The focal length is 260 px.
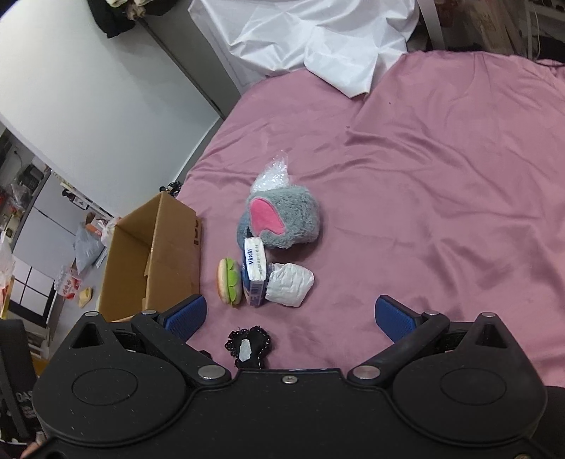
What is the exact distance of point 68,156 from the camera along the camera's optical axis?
0.899 metres

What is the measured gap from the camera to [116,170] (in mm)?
1131

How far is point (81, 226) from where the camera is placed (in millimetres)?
1663

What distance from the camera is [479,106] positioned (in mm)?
262

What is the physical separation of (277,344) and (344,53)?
1.914ft

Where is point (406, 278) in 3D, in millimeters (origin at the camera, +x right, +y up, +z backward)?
(105, -41, -219)

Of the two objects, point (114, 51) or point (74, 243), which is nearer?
point (114, 51)

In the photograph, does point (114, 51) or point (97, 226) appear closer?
point (114, 51)

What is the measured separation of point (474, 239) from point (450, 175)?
87 millimetres

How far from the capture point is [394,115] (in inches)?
13.14

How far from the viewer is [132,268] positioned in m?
0.412

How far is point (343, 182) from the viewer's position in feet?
1.049

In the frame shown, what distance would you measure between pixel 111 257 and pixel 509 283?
53.6 cm

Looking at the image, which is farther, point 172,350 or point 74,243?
point 74,243

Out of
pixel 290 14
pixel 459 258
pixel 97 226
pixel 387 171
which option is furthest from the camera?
pixel 97 226

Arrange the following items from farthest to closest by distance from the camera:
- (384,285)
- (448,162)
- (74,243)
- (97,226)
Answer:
(74,243) > (97,226) > (448,162) > (384,285)

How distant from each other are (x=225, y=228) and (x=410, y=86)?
374 mm

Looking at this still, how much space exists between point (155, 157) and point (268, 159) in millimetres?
1171

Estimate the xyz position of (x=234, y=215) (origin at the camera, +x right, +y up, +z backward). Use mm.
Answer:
(-84, 26, -396)

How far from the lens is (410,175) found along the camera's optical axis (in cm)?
26.9

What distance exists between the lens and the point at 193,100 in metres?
1.406

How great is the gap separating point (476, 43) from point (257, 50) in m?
0.766

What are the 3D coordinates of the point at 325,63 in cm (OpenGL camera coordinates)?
(7.5, 35.7, -47.3)
